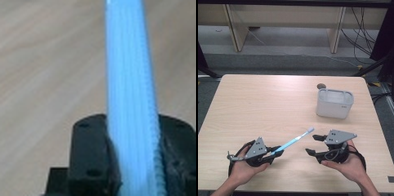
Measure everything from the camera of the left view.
Tell me whether the spot at pixel [184, 49] is closer to the camera than the handle @ [130, 84].

no

Range to the spot at pixel [63, 68]?

roughly 9.5 in

I'm trying to figure out if the spot at pixel [50, 0] or the spot at pixel [88, 75] is closer to the camera. Which?

the spot at pixel [88, 75]

what is distance of the spot at pixel [147, 109] to the camera

roughly 3.4 in

Where along the depth axis is the spot at pixel [75, 166], counting from the camera?

roughly 2.8 in

So how far away from us is the spot at pixel [120, 178] in this picture?

roughly 3.0 in

Determine the distance from the spot at pixel [75, 166] to the handle @ [130, 84].

roughly 1.2 in

